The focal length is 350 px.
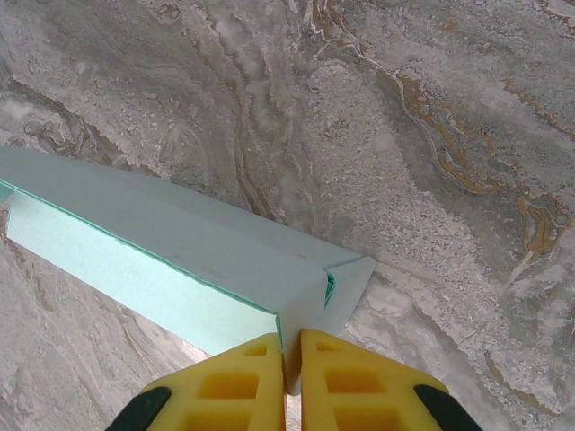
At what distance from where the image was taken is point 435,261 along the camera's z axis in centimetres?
19.3

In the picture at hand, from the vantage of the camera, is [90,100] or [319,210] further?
[90,100]

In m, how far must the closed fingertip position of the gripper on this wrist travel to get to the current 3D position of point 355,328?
0.12

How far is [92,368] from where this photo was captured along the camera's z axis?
268 mm

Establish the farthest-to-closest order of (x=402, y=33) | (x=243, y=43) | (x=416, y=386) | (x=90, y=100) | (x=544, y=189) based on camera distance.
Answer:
(x=90, y=100)
(x=243, y=43)
(x=402, y=33)
(x=544, y=189)
(x=416, y=386)

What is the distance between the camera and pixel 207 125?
25.0cm

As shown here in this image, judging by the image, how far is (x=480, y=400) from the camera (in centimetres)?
18.1

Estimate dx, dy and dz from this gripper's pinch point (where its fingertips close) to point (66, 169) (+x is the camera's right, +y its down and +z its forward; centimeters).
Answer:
(-9.7, -5.5, 5.6)

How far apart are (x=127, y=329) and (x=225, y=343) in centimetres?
18.0

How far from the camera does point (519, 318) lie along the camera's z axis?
0.583 ft

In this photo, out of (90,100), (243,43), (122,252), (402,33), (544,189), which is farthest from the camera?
(90,100)

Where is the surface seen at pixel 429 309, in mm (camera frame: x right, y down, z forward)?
(78, 52, 192)

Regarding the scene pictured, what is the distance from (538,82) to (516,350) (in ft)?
0.46

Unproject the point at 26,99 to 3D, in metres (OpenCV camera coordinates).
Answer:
(-0.240, -0.107, 0.318)

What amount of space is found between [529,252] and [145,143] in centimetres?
26.0

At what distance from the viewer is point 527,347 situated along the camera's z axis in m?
0.18

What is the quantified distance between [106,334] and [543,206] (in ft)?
0.98

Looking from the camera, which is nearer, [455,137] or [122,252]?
[122,252]

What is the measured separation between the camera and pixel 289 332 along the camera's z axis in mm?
89

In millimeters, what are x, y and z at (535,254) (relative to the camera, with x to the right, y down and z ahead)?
(126, 20, 178)

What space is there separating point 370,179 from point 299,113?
0.06m

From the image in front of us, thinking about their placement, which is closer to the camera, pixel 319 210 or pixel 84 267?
pixel 84 267

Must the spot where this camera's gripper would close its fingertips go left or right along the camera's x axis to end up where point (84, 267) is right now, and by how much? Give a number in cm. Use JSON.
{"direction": "left", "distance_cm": 8.4}

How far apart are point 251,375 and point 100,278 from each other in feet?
0.31

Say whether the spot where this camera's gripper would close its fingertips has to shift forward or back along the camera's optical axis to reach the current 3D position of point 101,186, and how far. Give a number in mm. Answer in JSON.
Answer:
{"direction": "forward", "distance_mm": 48}

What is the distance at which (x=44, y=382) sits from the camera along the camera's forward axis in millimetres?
284

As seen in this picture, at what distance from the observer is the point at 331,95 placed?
8.70 inches
